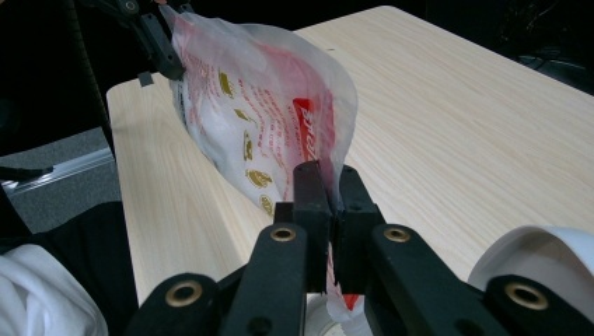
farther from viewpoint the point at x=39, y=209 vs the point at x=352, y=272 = point at x=39, y=209
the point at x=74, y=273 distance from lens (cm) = 35
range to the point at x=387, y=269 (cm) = 6
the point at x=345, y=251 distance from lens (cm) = 8
